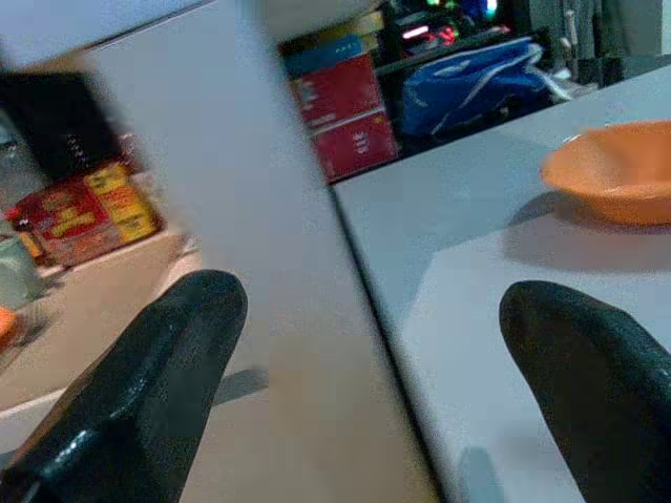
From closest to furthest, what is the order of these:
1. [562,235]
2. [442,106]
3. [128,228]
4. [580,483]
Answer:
[580,483], [562,235], [128,228], [442,106]

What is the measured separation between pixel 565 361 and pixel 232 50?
192 millimetres

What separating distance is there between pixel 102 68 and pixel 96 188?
0.475 m

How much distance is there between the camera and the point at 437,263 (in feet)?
1.388

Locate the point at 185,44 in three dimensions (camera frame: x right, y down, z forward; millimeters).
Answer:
(-70, -97, 198)

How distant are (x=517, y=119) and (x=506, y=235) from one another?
47.0 cm

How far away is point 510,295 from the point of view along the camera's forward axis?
0.099m

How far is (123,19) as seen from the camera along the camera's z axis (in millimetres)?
208

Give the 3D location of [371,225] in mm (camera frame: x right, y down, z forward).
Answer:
(47, -35, 564)

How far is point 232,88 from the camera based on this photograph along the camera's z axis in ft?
0.680

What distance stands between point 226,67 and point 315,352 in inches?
6.93

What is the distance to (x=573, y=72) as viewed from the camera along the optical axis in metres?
0.939

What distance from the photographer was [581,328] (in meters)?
0.074

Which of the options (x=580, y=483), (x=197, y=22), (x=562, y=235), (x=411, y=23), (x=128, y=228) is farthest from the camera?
(x=411, y=23)

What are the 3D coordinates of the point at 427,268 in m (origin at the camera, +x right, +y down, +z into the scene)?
(0.092, 0.017, 0.421)

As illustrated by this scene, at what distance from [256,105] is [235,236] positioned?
7.1cm

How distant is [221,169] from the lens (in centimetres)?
22.1

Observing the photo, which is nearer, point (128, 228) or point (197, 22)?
point (197, 22)

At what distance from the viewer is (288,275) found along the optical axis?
250 mm

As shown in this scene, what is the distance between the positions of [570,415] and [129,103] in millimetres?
216

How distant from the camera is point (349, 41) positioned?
31.34 inches

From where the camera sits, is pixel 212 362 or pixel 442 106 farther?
pixel 442 106

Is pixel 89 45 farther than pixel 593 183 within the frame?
No
